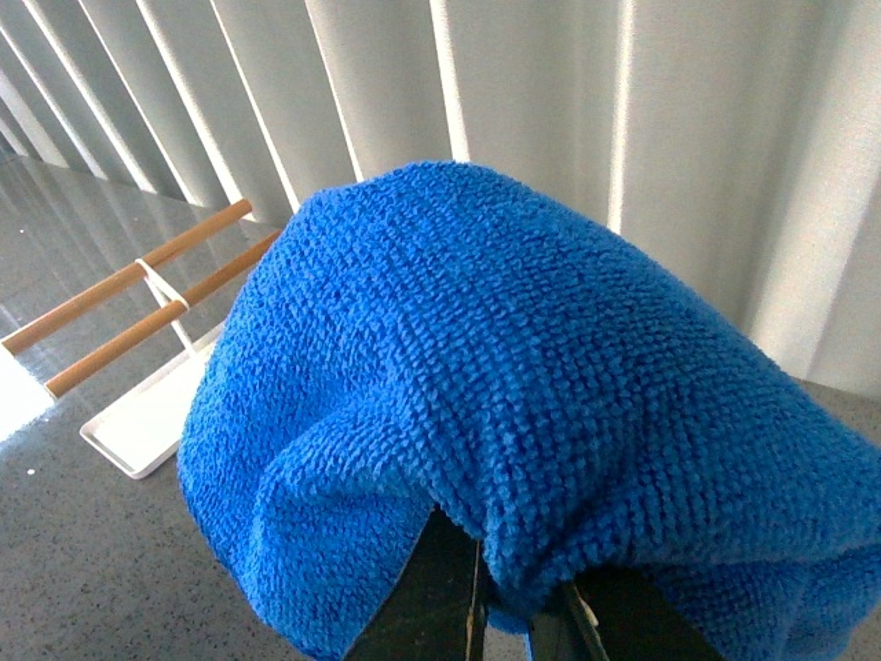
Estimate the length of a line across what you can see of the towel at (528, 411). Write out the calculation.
Real size ~ 11.9 cm
Edge pixels: (192, 411), (823, 411)
Size in the image = 823 - 192 = 631 px
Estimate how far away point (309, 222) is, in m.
0.104
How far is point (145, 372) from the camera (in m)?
0.610
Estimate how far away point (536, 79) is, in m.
0.471
